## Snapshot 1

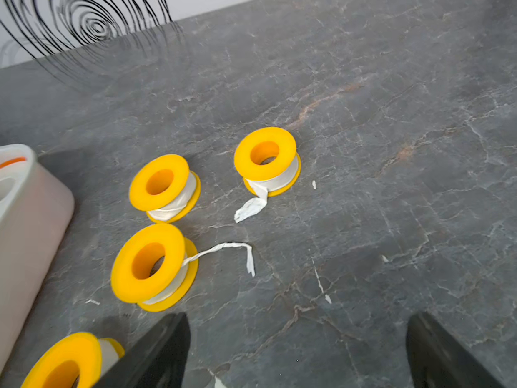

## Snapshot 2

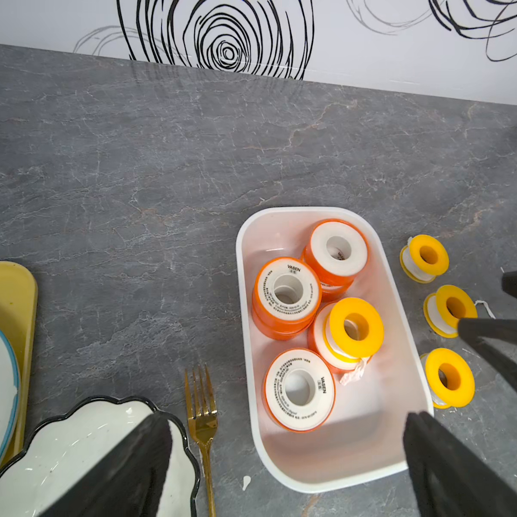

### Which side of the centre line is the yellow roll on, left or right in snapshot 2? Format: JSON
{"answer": "right"}

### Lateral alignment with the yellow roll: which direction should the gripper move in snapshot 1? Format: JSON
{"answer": "left"}

